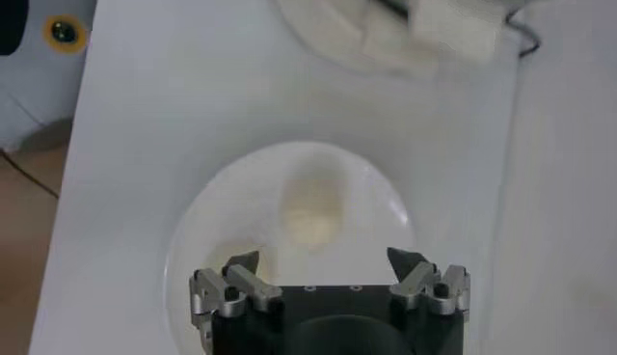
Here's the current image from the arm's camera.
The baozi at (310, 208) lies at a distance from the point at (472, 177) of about 272 millimeters.
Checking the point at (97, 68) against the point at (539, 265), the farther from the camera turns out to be the point at (539, 265).
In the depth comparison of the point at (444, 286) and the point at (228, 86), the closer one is the point at (444, 286).
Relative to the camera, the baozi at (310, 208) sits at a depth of 392 millimeters.
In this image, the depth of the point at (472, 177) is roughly 490 millimeters.
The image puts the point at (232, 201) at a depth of 353 millimeters.
